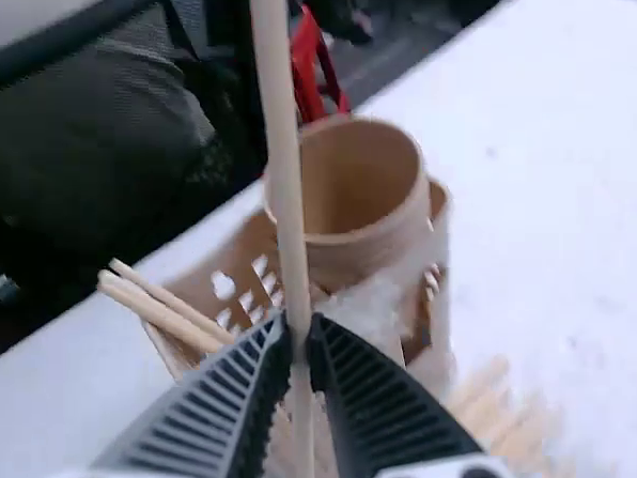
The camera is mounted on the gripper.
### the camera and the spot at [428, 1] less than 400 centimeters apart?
Yes.

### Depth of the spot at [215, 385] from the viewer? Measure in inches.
Around 3.8 inches.

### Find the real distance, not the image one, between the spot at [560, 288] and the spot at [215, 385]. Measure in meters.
Around 0.330 meters.

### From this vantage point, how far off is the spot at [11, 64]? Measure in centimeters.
Around 41.9 centimeters.

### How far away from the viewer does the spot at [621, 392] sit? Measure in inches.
Around 12.0 inches.

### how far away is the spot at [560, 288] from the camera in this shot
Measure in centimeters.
Around 35.9 centimeters.

